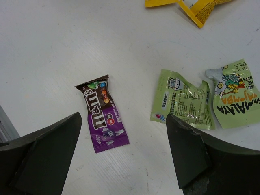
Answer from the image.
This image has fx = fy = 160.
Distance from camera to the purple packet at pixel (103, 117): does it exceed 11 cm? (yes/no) yes
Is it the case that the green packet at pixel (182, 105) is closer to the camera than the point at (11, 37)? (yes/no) yes
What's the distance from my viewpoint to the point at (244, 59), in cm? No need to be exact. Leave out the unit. 28
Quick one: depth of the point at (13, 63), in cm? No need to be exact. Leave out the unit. 34
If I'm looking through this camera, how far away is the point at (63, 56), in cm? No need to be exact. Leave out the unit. 33
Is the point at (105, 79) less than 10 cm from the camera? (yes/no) no
